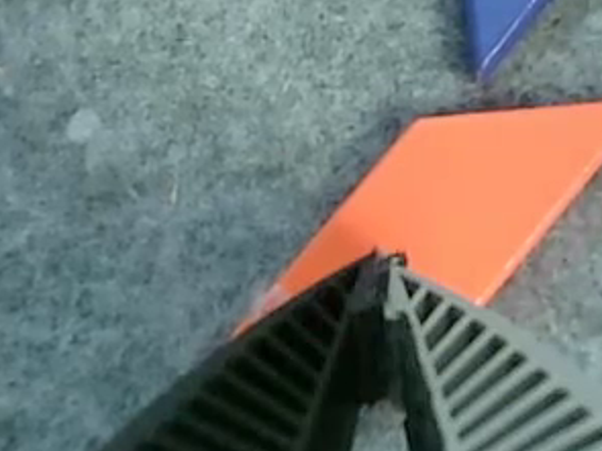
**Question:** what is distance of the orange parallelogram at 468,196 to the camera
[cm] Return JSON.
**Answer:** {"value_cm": 12.9}

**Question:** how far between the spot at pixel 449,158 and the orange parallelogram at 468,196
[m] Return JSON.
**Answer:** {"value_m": 0.006}

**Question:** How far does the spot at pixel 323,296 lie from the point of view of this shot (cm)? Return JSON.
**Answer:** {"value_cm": 11.8}

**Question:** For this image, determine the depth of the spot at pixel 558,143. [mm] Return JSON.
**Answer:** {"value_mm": 128}

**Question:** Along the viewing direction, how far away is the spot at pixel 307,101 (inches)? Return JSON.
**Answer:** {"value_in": 5.8}

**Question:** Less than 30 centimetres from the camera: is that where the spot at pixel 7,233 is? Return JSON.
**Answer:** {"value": true}

